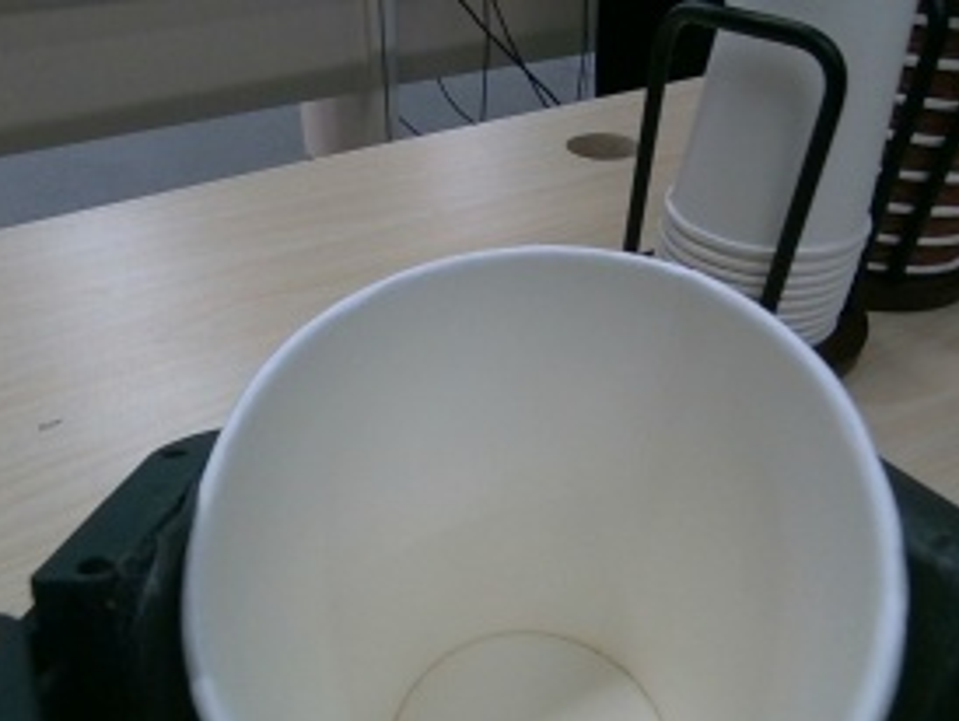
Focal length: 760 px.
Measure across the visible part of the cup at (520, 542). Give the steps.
Real size ~ 6.7 cm
Opposite edges: (194, 542), (901, 542)
Size in pixels = 901 - 194 = 707 px
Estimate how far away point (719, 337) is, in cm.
8.8
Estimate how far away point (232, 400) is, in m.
0.300
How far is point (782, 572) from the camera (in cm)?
8.6
